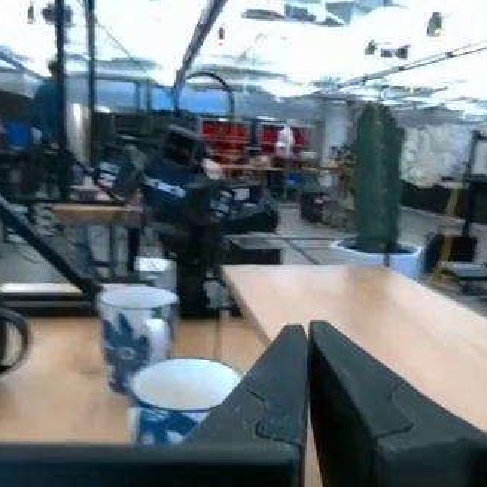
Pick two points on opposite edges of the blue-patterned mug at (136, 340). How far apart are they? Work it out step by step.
Real span ≈ 7.9 cm
Opposite edges: (103, 340), (173, 340)
Apparent span = 173 − 103 = 70 px
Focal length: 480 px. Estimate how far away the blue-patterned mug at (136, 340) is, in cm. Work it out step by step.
Depth = focal length × real span / apparent span = 480 × 7.9 / 70 = 54.2 cm
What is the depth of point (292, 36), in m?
5.175
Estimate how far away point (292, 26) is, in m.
5.151
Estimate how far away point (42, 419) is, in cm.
47.8
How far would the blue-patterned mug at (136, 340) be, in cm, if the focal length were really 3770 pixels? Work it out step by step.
Depth = focal length × real span / apparent span = 3770 × 7.9 / 70 = 425.5 cm
